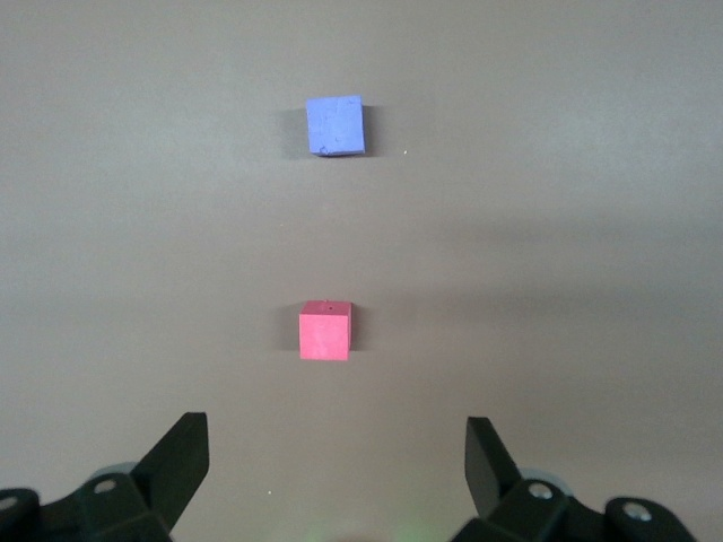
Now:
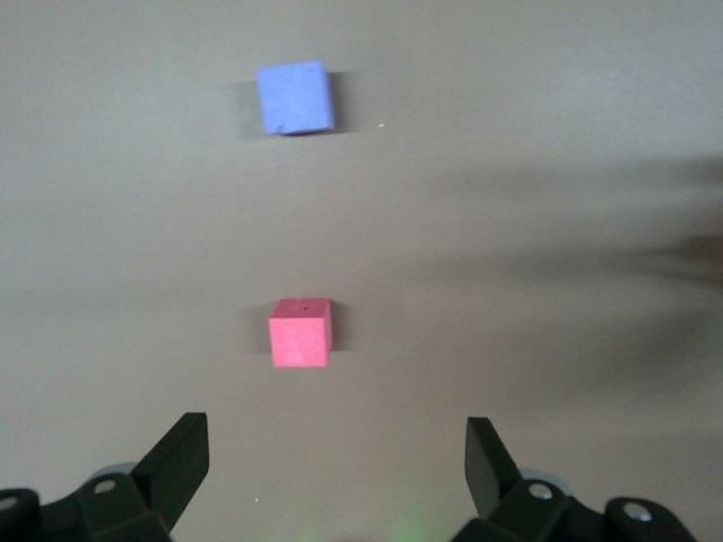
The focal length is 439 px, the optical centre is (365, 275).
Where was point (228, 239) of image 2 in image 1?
[265, 245]
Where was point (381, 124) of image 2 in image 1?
[405, 151]
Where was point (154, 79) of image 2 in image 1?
[213, 104]
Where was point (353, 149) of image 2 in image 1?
[380, 171]
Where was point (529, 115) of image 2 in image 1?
[532, 150]
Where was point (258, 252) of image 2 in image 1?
[290, 257]
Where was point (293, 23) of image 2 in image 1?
[336, 64]
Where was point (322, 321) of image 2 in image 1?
[346, 319]
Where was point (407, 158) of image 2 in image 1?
[426, 181]
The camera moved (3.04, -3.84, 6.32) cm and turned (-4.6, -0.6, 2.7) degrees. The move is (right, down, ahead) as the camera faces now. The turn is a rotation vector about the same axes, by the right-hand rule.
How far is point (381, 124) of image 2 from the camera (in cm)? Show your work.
In image 1: (405, 151)
Lens distortion: small
Corrected for the turn = (405, 151) rotated by (4.6, 0.6, -2.7) degrees = (404, 110)
Parallax in x = 404 - 381 = 23 px
Pixels from centre = 404 - 365 = 39 px
Depth = (focal length × move right - pixels from centre × move ahead) / parallax = (439 × 3.04 - 39 × 6.32) / 23 = (1334.56 - 246.48) / 23 = 1088.08 / 23 = 47.3 cm
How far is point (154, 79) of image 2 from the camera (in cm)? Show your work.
In image 1: (213, 104)
Lens distortion: small
Corrected for the turn = (213, 104) rotated by (4.6, 0.6, -2.7) degrees = (204, 70)
Parallax in x = 204 - 154 = 50 px
Pixels from centre = 204 - 365 = -161 px
Depth = (focal length × move right - pixels from centre × move ahead) / parallax = (439 × 3.04 - (-161) × 6.32) / 50 = (1334.56 - (-1017.52)) / 50 = 2352.08 / 50 = 47.0 cm
